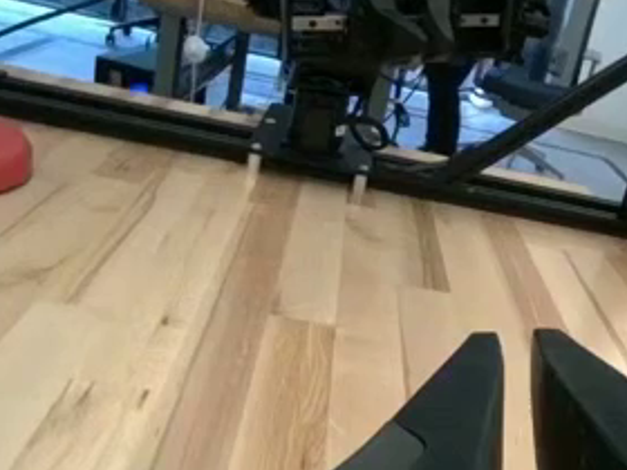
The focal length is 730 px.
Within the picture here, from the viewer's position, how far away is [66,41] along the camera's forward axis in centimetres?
419.9

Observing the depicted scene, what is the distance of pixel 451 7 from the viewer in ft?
1.86

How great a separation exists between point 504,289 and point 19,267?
13.89 inches

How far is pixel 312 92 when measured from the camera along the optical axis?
0.74 m

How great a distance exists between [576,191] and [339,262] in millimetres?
417

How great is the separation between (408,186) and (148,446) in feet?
1.56

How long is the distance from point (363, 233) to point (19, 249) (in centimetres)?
26.7

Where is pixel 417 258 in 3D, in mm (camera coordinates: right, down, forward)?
(90, 20, 618)

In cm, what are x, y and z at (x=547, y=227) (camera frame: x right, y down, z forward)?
(25.3, -0.9, 75.8)

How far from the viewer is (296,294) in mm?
523

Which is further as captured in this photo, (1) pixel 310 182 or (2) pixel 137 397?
(1) pixel 310 182

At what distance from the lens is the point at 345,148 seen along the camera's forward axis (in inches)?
30.52

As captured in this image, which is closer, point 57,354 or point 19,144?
point 57,354

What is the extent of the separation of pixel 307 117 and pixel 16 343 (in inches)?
15.75

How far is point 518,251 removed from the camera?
0.68 meters

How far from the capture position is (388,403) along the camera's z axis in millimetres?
416

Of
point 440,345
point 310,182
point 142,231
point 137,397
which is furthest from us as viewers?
point 310,182

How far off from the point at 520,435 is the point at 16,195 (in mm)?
417

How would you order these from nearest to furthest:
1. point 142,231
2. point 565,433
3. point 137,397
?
1. point 565,433
2. point 137,397
3. point 142,231

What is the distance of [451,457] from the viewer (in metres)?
0.07

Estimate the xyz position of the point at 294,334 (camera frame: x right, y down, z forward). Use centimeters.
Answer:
(-1.0, 6.4, 47.3)

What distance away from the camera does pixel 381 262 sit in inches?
23.50

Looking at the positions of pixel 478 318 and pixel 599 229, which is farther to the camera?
pixel 599 229
